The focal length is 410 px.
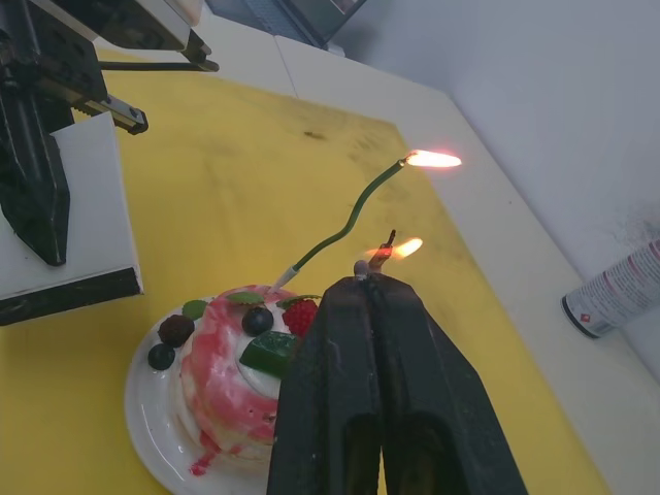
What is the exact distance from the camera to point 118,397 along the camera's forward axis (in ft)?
0.73

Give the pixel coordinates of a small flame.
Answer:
[409,249]

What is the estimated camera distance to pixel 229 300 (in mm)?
208

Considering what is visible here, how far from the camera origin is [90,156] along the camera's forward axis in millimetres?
171

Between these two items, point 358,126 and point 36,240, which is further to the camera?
point 358,126

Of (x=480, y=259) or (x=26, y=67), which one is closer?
(x=26, y=67)

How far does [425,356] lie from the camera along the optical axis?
0.220ft

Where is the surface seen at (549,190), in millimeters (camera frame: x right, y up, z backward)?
(373, 90, -682)

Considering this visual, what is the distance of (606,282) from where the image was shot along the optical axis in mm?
491

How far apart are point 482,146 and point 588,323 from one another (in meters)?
0.39

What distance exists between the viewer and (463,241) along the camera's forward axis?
1.613 ft

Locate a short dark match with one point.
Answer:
[381, 255]

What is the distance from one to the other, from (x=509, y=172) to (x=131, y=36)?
2.311 ft

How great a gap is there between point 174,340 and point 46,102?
13.2cm

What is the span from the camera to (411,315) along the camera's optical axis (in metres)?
0.08

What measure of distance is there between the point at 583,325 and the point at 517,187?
0.30m

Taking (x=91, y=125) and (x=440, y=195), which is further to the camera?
(x=440, y=195)

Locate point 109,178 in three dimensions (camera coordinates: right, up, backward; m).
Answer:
(-0.090, 0.027, -0.169)

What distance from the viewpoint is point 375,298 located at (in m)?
0.08
